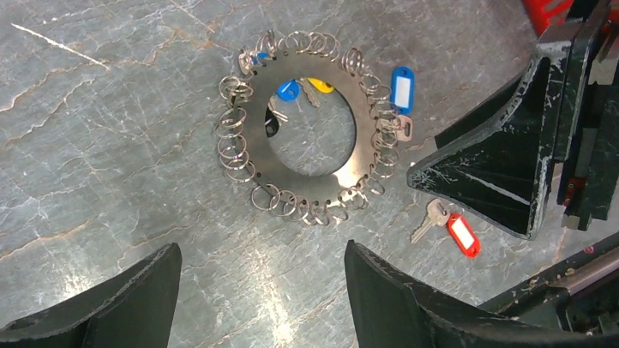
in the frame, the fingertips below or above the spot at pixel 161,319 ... Above
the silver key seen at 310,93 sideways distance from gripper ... Right by 4 cm
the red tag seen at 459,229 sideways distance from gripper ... Right by 19 cm
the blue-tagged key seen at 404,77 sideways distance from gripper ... Right by 13 cm
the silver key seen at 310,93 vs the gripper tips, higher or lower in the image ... Higher
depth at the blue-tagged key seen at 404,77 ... 35 cm
